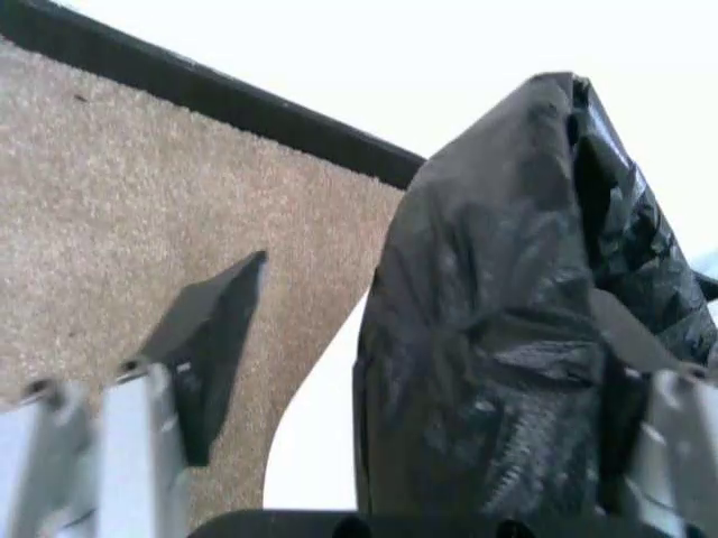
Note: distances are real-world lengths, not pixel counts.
The spot at x=307, y=173 and the spot at x=58, y=223 sit about 27.3 cm from each other.
From the viewpoint of this photo, the spot at x=307, y=173 is 49.0 cm away.
Looking through the camera, the spot at x=102, y=138 is about 38.3 cm away.
From where the picture was taken, the spot at x=126, y=114 is about 40.3 cm away.
From the spot at x=102, y=138 to the spot at x=35, y=286 it is 13.8 cm.
Measured from the camera, the closer of the spot at x=109, y=150 and the spot at x=35, y=286 is the spot at x=35, y=286.
